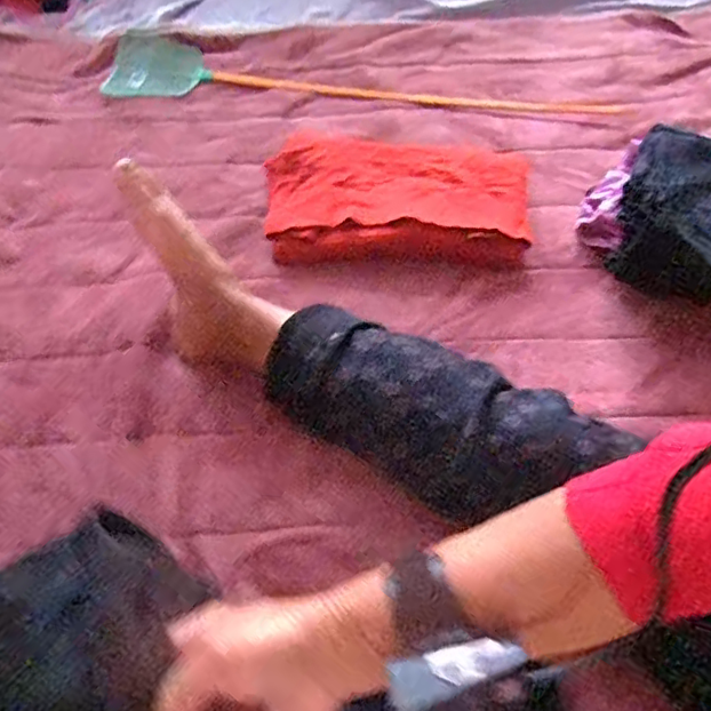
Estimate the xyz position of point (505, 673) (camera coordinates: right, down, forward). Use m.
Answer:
(0.075, 0.158, 0.318)

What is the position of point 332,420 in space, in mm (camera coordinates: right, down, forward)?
(-23, 62, 616)

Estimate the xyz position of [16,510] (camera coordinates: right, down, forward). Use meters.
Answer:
(-0.320, 0.146, 0.604)

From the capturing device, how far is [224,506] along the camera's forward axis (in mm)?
606

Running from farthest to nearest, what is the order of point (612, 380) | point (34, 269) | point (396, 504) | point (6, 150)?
point (6, 150) → point (34, 269) → point (612, 380) → point (396, 504)

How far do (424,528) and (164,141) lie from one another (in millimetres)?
641

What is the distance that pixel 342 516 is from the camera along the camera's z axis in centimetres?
58.9

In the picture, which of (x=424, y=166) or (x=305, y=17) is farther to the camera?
(x=305, y=17)

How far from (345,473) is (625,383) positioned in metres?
0.32

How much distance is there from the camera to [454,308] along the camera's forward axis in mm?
732

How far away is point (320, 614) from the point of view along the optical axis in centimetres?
35.1

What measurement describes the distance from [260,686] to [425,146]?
70.1 centimetres

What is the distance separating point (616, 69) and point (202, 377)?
0.77 metres

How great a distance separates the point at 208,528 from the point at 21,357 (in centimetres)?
29.1

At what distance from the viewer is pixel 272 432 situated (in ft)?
2.06

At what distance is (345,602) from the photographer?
355mm

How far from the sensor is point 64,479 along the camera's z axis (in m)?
0.62

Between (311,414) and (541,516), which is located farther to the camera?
(311,414)

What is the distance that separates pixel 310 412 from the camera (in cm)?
62.4

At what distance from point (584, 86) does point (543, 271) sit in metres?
0.37

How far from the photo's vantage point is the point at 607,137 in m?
0.87

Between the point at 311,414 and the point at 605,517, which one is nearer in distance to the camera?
the point at 605,517

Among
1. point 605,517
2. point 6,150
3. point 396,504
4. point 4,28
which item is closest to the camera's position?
point 605,517
